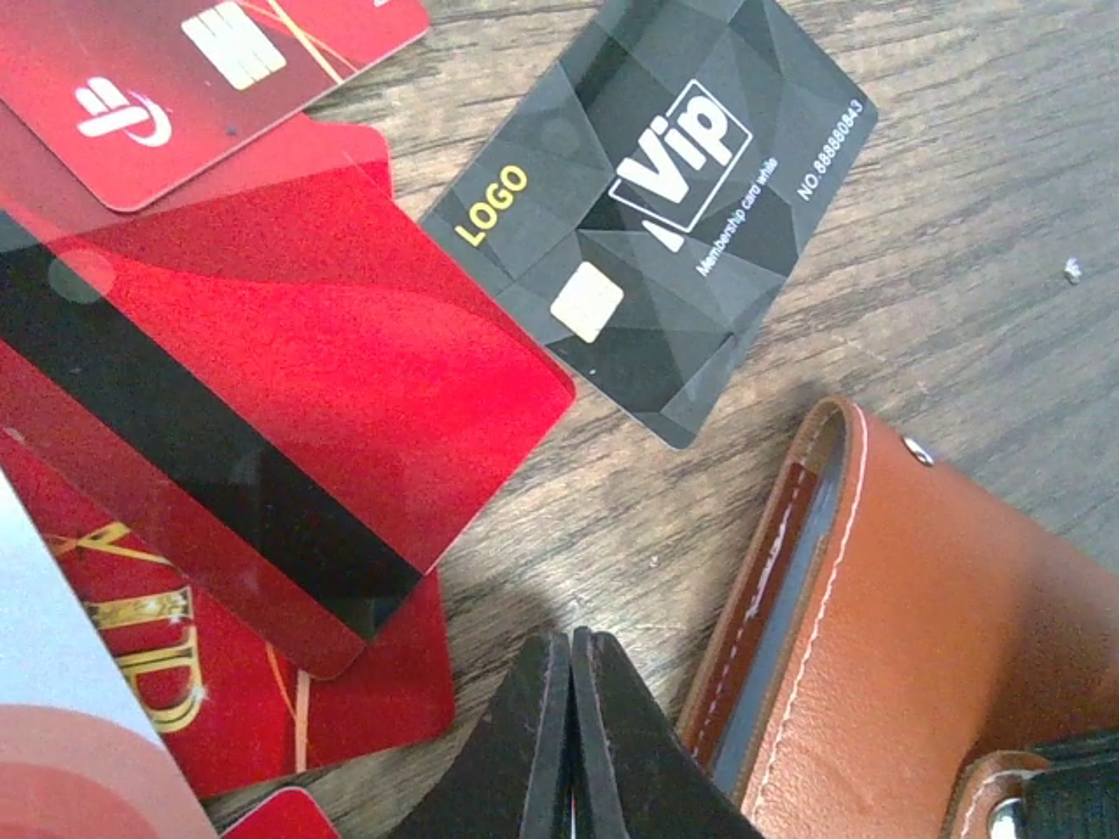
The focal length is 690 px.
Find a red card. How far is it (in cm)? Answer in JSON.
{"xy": [142, 91], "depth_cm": 8.8}
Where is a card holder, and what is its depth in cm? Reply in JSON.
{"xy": [911, 633], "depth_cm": 11.1}
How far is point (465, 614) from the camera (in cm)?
9.6
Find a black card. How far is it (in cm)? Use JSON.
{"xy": [647, 200], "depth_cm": 11.4}
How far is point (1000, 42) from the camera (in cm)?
15.3
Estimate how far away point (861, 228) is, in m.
0.131
